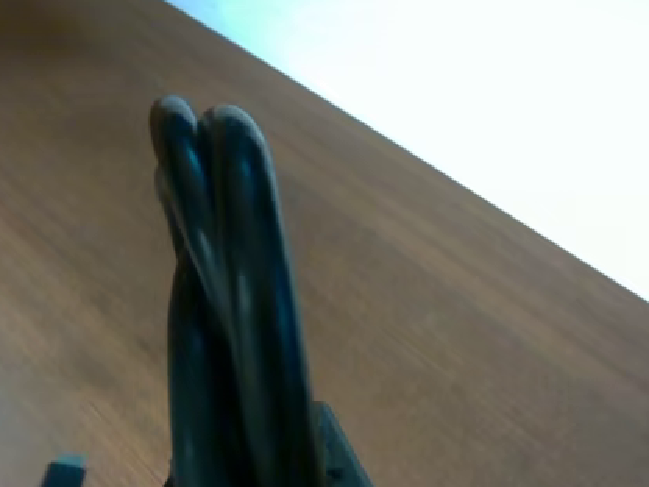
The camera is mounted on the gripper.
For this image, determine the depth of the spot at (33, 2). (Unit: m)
0.747m.
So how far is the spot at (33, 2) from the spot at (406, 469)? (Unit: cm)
83.0cm
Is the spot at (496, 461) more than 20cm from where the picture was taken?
Yes
